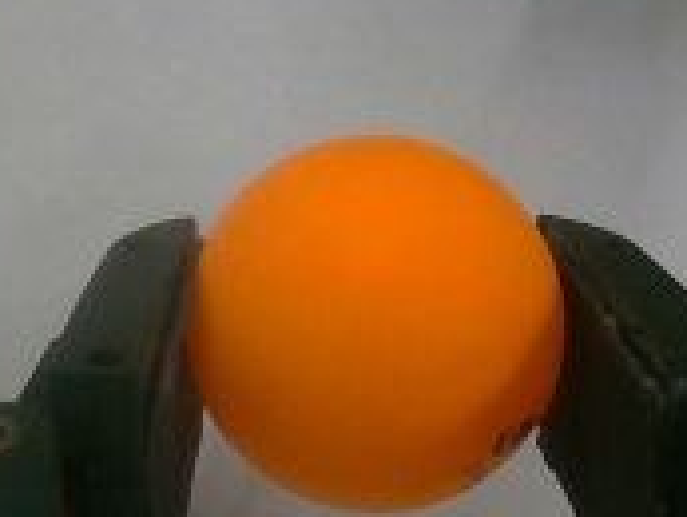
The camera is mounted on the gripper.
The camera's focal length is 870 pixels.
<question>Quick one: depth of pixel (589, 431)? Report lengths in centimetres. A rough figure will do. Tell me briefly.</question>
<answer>The depth of pixel (589, 431) is 8 centimetres.</answer>
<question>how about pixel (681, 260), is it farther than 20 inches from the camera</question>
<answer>No.</answer>
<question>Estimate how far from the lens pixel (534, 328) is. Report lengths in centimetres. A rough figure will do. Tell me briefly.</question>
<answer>In camera coordinates, pixel (534, 328) has a depth of 8 centimetres.</answer>
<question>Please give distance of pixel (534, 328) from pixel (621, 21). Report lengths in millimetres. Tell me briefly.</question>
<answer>The vector from pixel (534, 328) to pixel (621, 21) has a length of 193 millimetres.</answer>
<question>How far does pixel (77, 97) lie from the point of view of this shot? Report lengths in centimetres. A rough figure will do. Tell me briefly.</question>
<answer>The z-distance from the camera to pixel (77, 97) is 18 centimetres.</answer>
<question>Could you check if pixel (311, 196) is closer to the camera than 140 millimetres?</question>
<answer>Yes.</answer>
